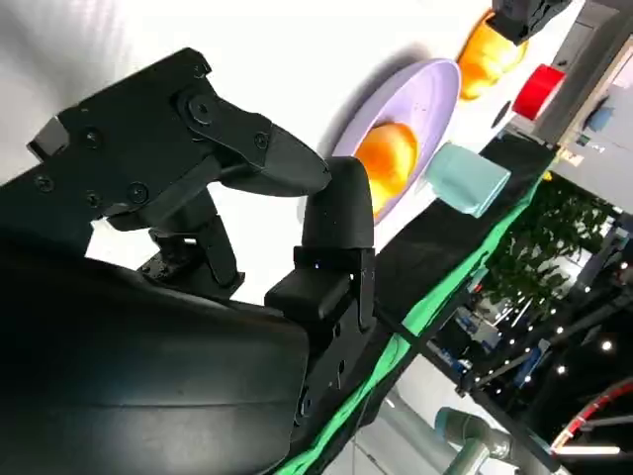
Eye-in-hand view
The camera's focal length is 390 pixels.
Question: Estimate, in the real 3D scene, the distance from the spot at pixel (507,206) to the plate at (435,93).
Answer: about 0.79 m

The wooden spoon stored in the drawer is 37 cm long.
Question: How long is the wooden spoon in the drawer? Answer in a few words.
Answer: 37 cm long

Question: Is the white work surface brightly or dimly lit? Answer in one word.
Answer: Brightly

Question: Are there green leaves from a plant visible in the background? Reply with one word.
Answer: Yes

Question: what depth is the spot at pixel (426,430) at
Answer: about 1.64 m

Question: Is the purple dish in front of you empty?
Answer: No, there is an orange item in it.

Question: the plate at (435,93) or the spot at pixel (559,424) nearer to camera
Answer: the plate at (435,93)

